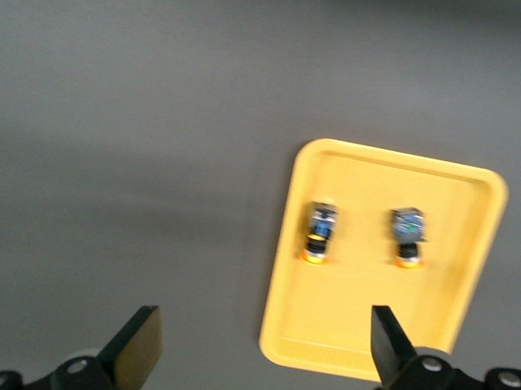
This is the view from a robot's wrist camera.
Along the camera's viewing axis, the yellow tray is 53 cm out.
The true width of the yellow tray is 27 cm.
